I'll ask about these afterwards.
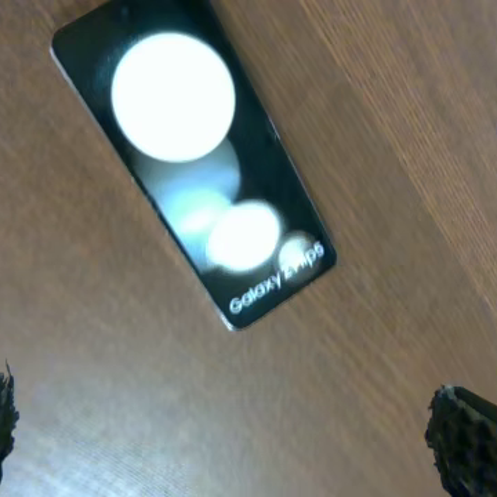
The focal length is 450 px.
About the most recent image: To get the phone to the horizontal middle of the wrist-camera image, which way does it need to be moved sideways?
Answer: right
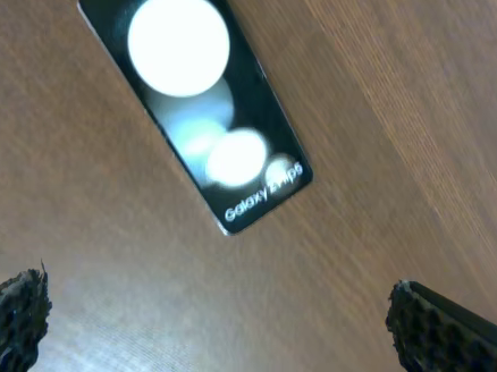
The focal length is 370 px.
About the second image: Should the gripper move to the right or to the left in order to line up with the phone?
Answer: left
